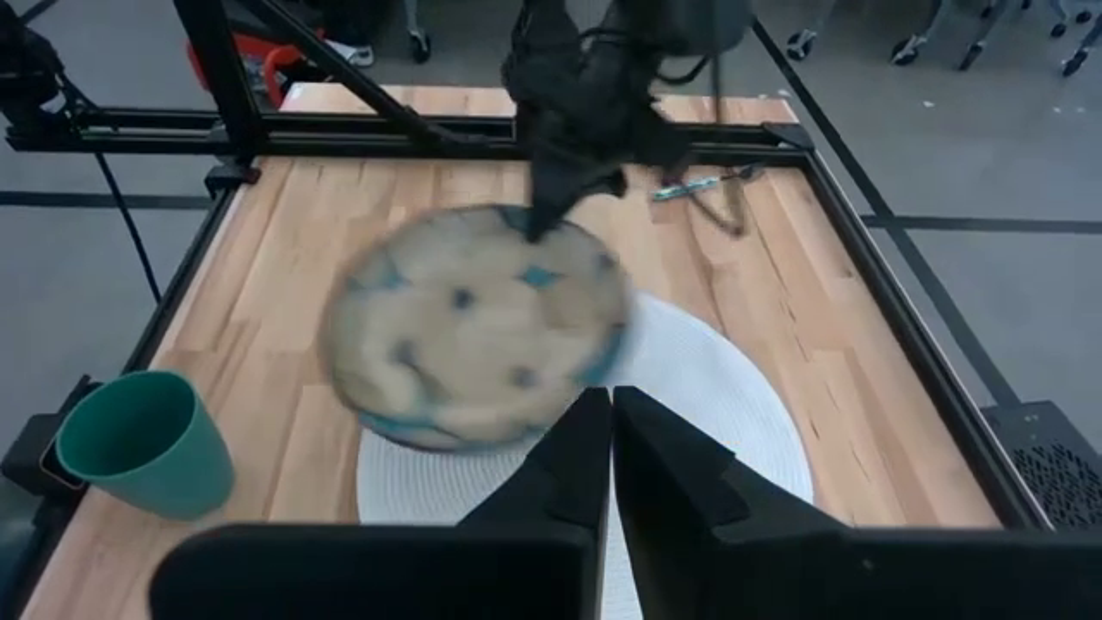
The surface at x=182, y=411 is 70 millimetres above the tabletop.
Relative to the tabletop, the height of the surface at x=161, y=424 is 58 millimetres.
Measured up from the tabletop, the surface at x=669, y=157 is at 196 millimetres.
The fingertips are 339 millimetres off the tabletop.
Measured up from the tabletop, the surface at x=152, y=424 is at 60 millimetres.
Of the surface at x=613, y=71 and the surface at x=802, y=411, the surface at x=802, y=411 is lower.
